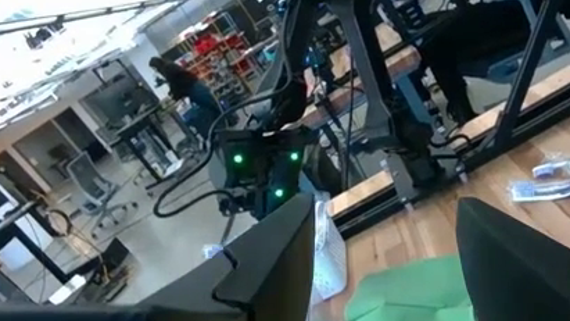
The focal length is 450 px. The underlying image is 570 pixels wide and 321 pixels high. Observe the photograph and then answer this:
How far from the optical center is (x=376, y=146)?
0.759 meters

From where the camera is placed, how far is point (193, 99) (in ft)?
17.800

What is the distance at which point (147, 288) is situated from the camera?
3512 mm

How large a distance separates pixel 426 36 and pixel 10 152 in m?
4.735

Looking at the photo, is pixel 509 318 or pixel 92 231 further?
pixel 92 231

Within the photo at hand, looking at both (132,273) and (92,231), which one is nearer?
(132,273)

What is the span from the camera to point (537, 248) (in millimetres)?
72

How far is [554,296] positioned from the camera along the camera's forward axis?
61 millimetres

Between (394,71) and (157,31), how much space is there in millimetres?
4301

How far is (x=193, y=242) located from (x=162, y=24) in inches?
110.24

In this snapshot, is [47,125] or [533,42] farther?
[47,125]

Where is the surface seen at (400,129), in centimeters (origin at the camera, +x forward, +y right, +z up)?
(73.0, 19.2, 5.1)

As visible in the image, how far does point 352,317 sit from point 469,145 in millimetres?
371

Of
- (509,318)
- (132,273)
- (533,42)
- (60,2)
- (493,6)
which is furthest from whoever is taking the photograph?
(60,2)

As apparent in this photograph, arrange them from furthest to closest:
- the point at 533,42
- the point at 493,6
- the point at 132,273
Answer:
the point at 132,273 → the point at 493,6 → the point at 533,42

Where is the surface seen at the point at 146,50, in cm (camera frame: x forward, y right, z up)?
(535.9, -156.6, 126.1)

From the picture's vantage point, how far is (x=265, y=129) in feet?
2.047

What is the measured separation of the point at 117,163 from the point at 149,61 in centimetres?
123.8

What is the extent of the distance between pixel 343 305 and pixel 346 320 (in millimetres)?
37

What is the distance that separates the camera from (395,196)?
0.806 metres

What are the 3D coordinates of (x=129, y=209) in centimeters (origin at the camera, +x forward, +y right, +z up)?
(554.3, -178.1, -56.0)

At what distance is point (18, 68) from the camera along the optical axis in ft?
16.267

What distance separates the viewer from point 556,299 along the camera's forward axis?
0.060 m
